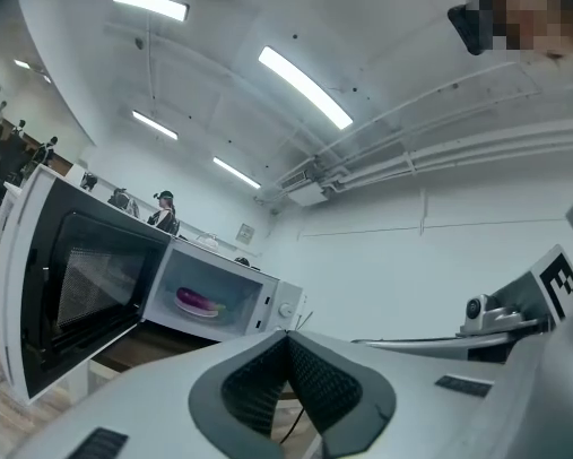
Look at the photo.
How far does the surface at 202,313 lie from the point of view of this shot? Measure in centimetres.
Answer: I'd say 45.9 cm.
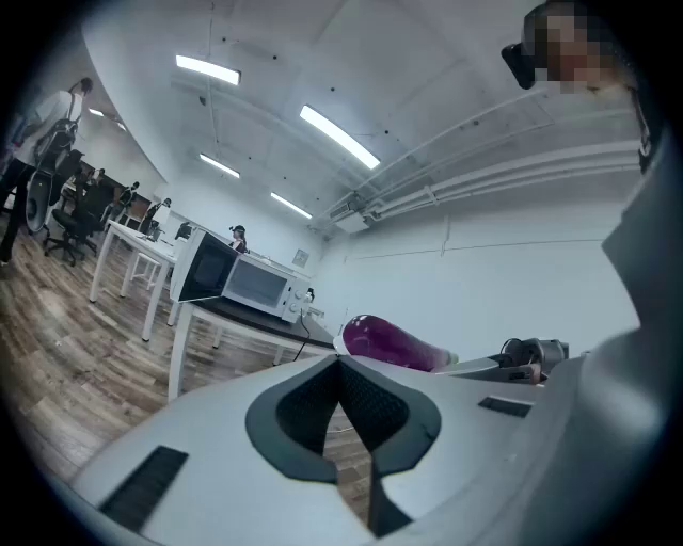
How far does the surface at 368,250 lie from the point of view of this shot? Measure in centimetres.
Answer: I'd say 356.9 cm.
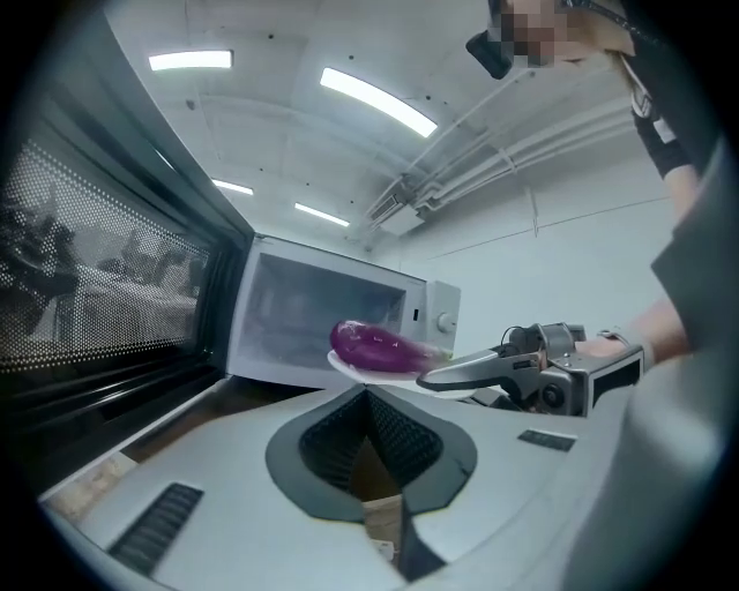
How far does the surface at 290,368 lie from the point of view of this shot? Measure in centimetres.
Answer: I'd say 26.3 cm.
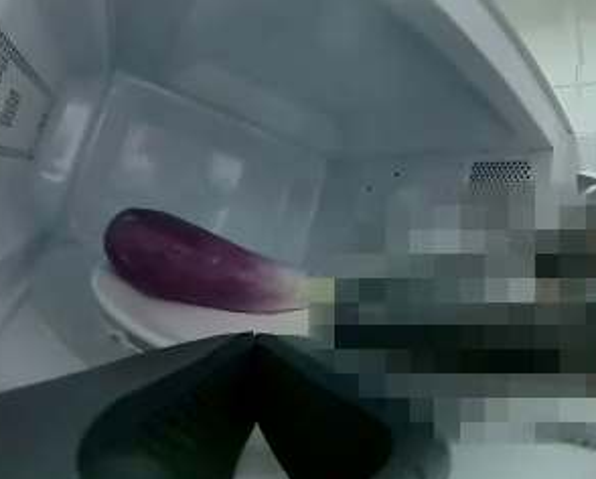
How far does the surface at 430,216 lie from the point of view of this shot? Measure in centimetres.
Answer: I'd say 25.2 cm.
